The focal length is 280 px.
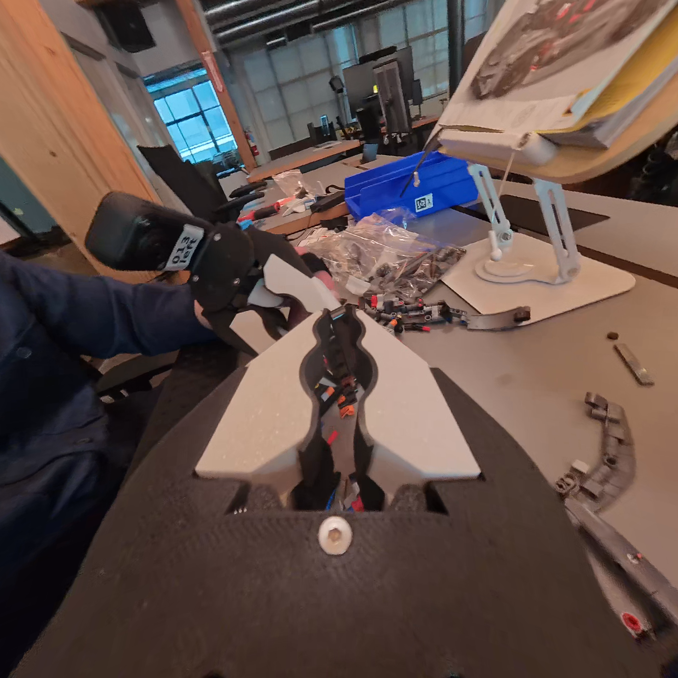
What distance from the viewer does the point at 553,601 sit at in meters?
0.042

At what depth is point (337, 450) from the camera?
0.259m

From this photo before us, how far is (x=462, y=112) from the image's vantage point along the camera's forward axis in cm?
33.8

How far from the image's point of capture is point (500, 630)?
4.0 cm

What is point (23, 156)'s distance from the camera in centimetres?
58.8

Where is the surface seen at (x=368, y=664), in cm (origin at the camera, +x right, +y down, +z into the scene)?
(0.4, 4.2, 3.7)

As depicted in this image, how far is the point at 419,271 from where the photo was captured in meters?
0.414

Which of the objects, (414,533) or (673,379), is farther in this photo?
(673,379)

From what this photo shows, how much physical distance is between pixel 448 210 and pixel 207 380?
2.033 feet

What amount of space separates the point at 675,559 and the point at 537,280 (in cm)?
29.5

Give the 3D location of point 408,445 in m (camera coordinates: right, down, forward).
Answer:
(0.017, 0.026, 0.069)

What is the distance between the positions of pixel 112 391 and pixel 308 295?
664 mm

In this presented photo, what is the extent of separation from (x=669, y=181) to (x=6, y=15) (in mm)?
2544

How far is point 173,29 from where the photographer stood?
170.86 inches

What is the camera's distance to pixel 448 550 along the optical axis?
1.88 inches

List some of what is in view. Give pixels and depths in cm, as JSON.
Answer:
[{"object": "booklet", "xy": [550, 73], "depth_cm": 23.6}, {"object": "white stand", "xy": [513, 264], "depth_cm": 39.6}, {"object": "blue bin", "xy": [448, 186], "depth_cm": 63.6}]

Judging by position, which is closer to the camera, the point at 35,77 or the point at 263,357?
the point at 263,357

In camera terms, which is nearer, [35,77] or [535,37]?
[535,37]
